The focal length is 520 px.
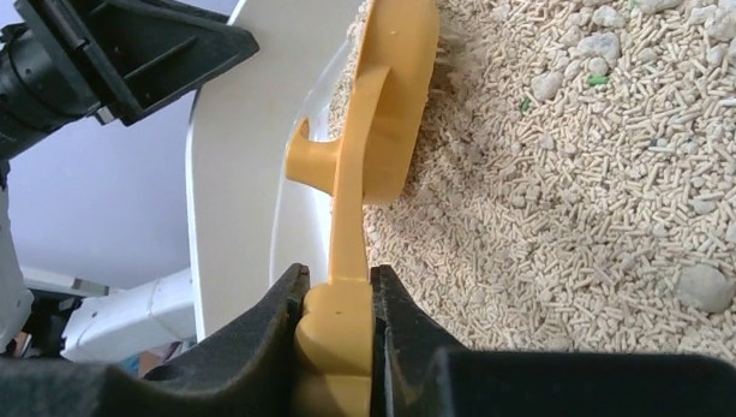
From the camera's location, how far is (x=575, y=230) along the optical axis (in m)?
0.185

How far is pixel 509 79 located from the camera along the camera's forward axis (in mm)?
227

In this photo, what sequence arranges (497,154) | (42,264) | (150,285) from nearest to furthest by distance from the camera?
(497,154)
(150,285)
(42,264)

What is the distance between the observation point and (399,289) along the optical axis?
0.119 meters

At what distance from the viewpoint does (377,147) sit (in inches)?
8.05

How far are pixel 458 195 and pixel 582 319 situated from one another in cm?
8.2

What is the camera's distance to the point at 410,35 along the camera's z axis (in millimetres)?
203

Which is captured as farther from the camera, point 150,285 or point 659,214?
point 150,285

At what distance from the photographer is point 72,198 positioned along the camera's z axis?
28.72 inches

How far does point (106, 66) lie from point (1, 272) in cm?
26.2

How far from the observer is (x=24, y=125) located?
33.0 centimetres

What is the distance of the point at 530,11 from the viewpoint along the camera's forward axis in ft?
0.723

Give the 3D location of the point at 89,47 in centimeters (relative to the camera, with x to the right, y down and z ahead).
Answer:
(-15.8, -9.1, 29.4)

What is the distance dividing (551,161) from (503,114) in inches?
1.36

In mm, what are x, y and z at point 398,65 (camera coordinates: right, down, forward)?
(12, -55, 201)

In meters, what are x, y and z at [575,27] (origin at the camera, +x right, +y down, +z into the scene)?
(0.082, -0.072, 0.206)

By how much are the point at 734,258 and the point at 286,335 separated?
0.128 m

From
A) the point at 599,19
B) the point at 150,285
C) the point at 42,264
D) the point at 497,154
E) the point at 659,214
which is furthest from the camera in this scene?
the point at 42,264

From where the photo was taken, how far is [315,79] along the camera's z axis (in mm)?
332

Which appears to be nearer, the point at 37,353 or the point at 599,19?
the point at 599,19

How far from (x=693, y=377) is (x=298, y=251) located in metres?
0.289

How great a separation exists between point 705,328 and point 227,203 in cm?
24.5

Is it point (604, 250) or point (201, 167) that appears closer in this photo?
point (604, 250)
